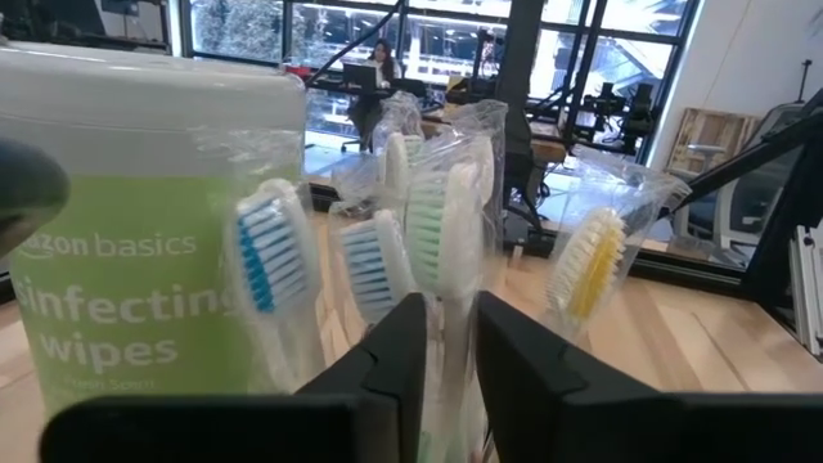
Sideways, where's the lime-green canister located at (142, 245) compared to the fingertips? The left-right offset of the lime-green canister located at (142, 245) with respect to the end effector is 9.3 cm to the left.
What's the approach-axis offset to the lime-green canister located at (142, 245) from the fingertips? Only counting the approach direction, the lime-green canister located at (142, 245) is forward of the fingertip plane by 2.0 cm.
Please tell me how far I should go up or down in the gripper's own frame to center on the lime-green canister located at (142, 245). In the end effector's frame, the lime-green canister located at (142, 245)'s up/down displacement from the approach line is 1.0 cm up.
